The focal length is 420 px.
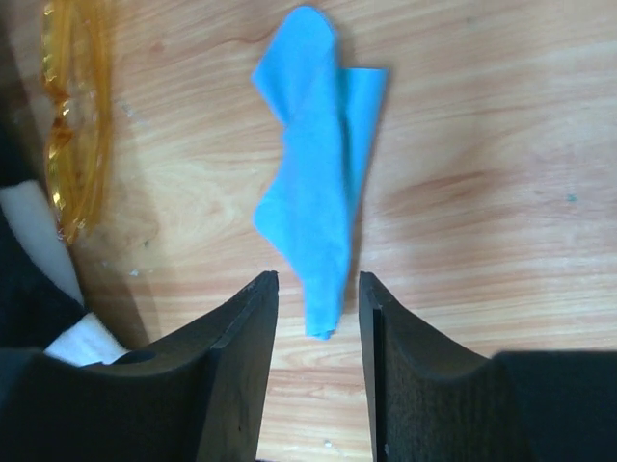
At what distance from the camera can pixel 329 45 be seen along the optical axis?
176 mm

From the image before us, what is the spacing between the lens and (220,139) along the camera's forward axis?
0.731 feet

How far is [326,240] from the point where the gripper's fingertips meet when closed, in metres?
0.06

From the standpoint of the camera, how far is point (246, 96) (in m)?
0.21

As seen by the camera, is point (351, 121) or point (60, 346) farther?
point (60, 346)

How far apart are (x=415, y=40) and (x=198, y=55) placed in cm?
11.2

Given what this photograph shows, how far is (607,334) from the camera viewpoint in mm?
167

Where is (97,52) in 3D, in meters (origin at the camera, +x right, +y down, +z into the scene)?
(-0.119, -0.101, 0.239)

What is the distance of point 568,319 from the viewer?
0.17 meters

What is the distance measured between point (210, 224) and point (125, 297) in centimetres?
9.7

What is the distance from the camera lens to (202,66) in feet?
0.71

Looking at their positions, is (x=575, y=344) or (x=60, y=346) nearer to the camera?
(x=575, y=344)

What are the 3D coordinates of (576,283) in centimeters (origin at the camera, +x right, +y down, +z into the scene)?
(11.3, 2.2, 16.7)

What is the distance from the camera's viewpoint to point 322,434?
24.8 centimetres

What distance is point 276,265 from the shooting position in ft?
0.75

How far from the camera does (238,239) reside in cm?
23.6

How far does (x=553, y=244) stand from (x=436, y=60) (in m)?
0.09

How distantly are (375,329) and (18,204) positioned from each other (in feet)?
0.83

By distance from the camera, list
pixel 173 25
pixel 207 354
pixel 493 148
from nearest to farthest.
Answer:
1. pixel 207 354
2. pixel 493 148
3. pixel 173 25

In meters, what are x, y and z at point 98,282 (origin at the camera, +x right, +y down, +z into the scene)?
(-0.145, 0.036, 0.296)

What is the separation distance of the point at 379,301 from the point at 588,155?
0.11 meters

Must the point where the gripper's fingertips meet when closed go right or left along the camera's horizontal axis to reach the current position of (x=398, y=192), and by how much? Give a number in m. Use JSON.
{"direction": "right", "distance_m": 0.038}

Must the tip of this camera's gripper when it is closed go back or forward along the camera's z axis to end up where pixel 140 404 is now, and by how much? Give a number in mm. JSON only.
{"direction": "back", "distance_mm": 100}

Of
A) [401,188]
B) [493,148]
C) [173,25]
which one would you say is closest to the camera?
[493,148]

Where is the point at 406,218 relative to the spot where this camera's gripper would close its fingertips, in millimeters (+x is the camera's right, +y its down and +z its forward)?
(43, -24, 42)

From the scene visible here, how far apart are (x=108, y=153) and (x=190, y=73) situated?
0.08m
